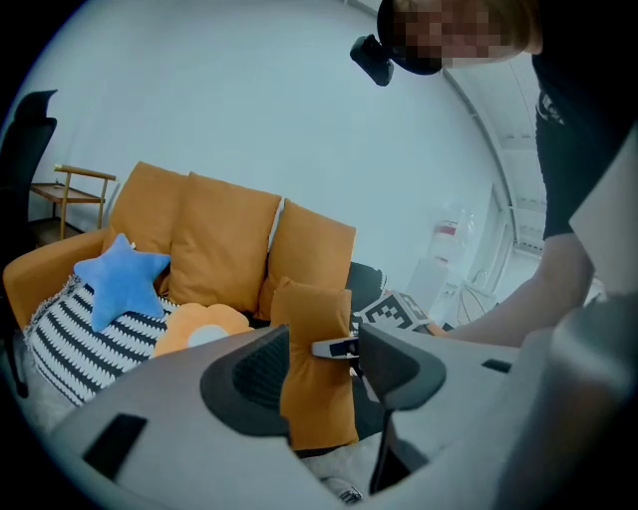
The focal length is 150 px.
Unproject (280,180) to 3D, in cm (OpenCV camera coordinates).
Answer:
(-18.3, -32.8, 63.5)

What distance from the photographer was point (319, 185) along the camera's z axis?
0.696 metres

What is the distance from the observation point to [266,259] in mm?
578

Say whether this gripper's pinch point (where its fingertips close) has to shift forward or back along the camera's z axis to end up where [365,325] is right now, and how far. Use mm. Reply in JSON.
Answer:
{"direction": "back", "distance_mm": 20}

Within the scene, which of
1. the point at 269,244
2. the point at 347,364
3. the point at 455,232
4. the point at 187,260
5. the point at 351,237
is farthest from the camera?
the point at 455,232

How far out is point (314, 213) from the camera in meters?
0.669

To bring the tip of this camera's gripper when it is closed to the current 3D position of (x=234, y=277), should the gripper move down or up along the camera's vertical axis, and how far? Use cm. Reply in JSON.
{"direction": "down", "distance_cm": 3.5}

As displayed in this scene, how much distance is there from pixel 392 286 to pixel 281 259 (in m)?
0.867

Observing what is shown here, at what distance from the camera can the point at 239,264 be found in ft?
1.650

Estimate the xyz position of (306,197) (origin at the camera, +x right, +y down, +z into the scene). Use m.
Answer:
(-0.068, -0.263, 0.693)

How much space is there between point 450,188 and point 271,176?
142.0 cm

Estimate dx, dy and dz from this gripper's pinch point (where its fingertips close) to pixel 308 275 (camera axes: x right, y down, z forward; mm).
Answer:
(-58, 38, 489)

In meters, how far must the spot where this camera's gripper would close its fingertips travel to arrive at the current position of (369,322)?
0.118

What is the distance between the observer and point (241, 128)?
513mm

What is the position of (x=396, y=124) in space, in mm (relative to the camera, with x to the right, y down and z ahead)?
(475, -815, 719)

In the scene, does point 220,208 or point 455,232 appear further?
point 455,232

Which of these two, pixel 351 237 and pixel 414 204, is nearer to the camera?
pixel 351 237

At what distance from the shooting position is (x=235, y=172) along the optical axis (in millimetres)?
563

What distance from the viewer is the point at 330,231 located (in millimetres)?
685

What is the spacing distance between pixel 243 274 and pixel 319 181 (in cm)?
53.6

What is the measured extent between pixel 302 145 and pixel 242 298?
71.4 cm

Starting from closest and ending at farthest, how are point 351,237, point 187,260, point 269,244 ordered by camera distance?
point 187,260
point 269,244
point 351,237

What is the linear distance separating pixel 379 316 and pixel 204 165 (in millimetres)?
816

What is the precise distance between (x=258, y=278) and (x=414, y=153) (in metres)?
1.189

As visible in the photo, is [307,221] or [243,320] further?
[307,221]

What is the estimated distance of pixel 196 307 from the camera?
375 millimetres

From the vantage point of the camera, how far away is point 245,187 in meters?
0.548
